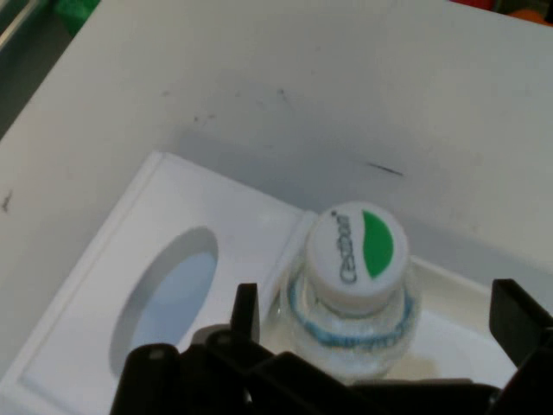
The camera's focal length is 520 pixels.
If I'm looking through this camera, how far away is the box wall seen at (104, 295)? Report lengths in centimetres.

~28.6 centimetres

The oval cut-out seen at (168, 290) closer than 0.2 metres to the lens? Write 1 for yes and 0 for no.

0

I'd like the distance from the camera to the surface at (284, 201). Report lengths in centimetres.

~38.6 centimetres

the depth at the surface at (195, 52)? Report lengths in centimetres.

~45.3 centimetres

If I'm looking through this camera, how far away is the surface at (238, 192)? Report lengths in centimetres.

~30.4 centimetres

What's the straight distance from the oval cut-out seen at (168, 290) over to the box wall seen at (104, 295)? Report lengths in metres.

~0.075 metres

